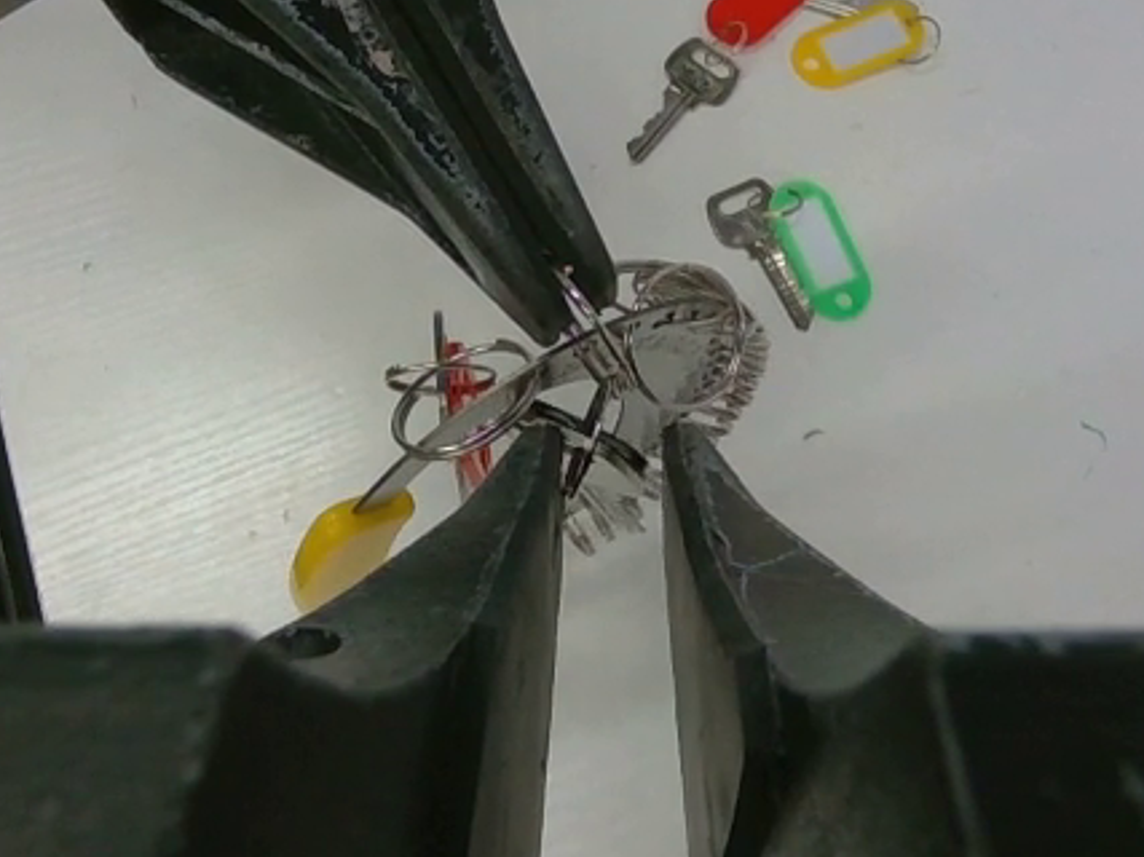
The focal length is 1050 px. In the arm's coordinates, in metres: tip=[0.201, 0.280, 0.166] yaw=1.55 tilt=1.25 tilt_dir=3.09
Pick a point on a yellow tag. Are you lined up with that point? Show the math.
Yellow tag: pixel (855, 46)
Going straight down, the gripper lands at: (611, 451)
Error right in the picture ~ 0.095 m
Error up in the picture ~ 0.179 m
Picture right, in the arm's axes = (cos(yaw), sin(yaw)) = (cos(1.55), sin(1.55)) = (0.021, 1.000)
Picture up, in the arm's axes = (-sin(yaw), cos(yaw)) = (-1.000, 0.021)
Move = error right * picture right + error up * picture up = 0.095 * (0.021, 1.000) + 0.179 * (-1.000, 0.021) = (-0.177, 0.099) m
Goal = tip + move = (0.201, 0.280) + (-0.177, 0.099) = (0.024, 0.379) m
Distance to move = sqrt((-0.177)**2 + 0.099**2) = 0.203 m
Lined up (within 0.02 m)? 0.203 >= 0.02, so no
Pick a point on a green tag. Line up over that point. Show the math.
Green tag: pixel (826, 261)
Going straight down, the gripper lands at: (611, 451)
Error right in the picture ~ 0.080 m
Error up in the picture ~ 0.099 m
Picture right, in the arm's axes = (cos(yaw), sin(yaw)) = (cos(1.55), sin(1.55)) = (0.021, 1.000)
Picture up, in the arm's axes = (-sin(yaw), cos(yaw)) = (-1.000, 0.021)
Move = error right * picture right + error up * picture up = 0.080 * (0.021, 1.000) + 0.099 * (-1.000, 0.021) = (-0.097, 0.082) m
Goal = tip + move = (0.201, 0.280) + (-0.097, 0.082) = (0.104, 0.362) m
Distance to move = sqrt((-0.097)**2 + 0.082**2) = 0.127 m
Lined up to begin with (within 0.02 m)? 0.127 >= 0.02, so no
